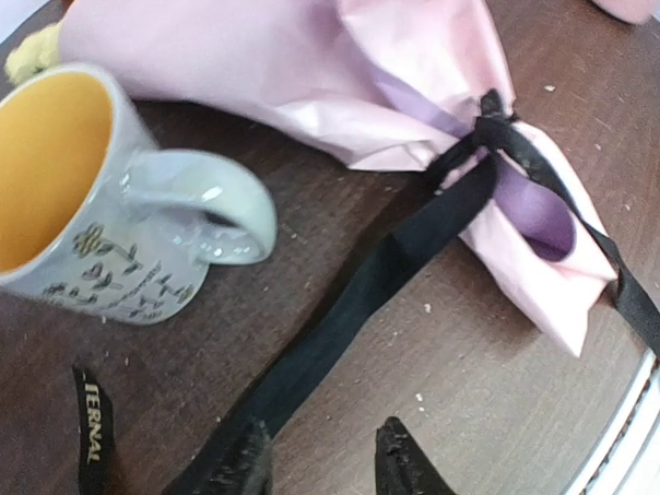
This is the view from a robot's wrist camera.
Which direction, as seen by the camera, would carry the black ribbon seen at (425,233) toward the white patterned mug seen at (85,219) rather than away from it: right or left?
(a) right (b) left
(b)
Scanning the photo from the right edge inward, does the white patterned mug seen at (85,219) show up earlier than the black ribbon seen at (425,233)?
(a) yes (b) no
(b)
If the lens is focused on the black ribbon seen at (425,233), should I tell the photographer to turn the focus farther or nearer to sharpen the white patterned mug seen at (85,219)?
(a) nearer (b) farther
(a)
